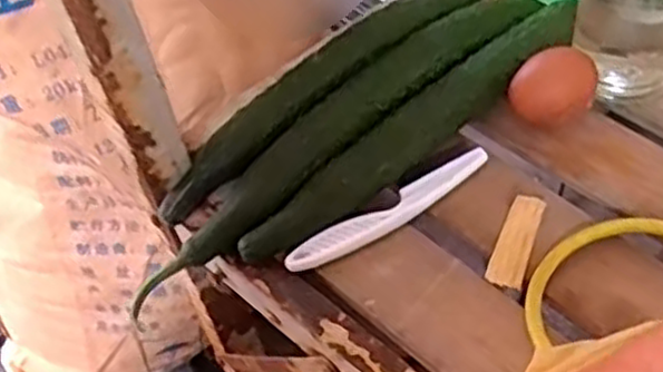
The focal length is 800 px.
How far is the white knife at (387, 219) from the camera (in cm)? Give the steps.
Edge pixels: (286, 269), (487, 157)
Physical size across the line of sight ≈ 13.3 cm
Size in pixels = √((487 - 286)² + (269 - 157)²) = 230 px
Distance from the camera = focal length × physical size / size in pixels = 800 × 13.3 / 230 = 46.3 cm
